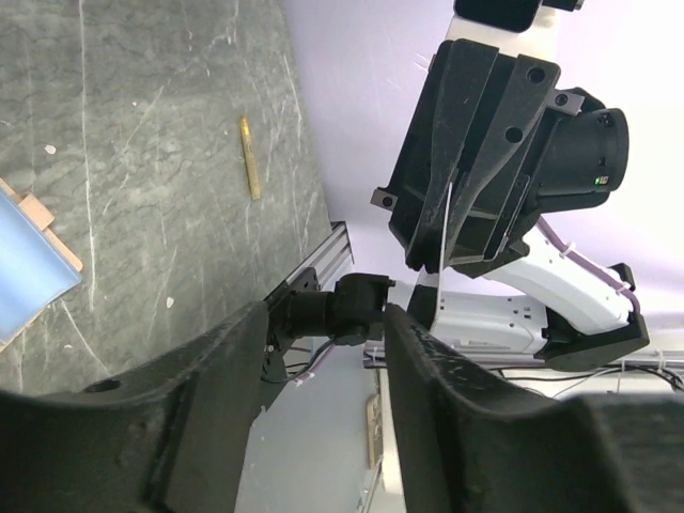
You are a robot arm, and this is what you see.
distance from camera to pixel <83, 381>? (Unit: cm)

30.8 cm

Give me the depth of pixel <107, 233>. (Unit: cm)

33.6 cm

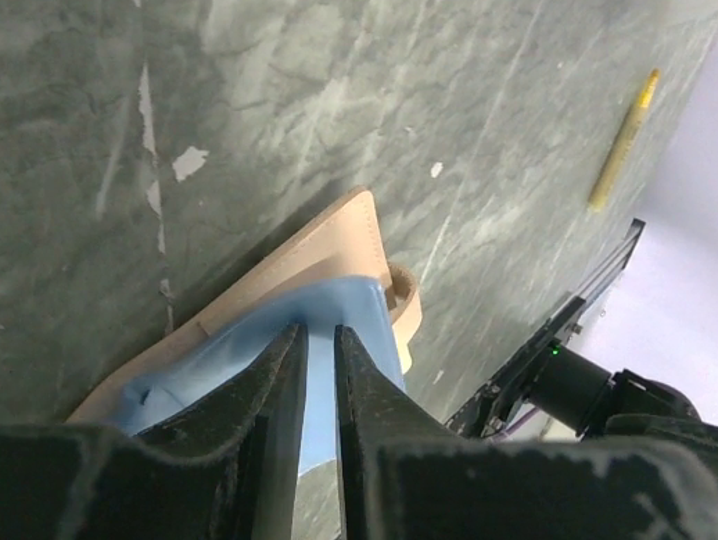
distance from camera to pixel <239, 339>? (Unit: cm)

14.0 cm

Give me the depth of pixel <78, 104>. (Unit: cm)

9.4 cm

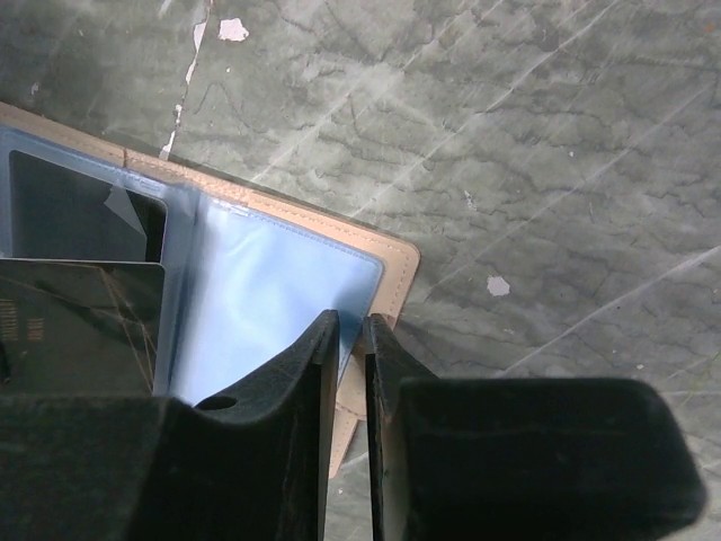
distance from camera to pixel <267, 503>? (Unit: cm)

6.1 cm

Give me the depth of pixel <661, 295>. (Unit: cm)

13.7 cm

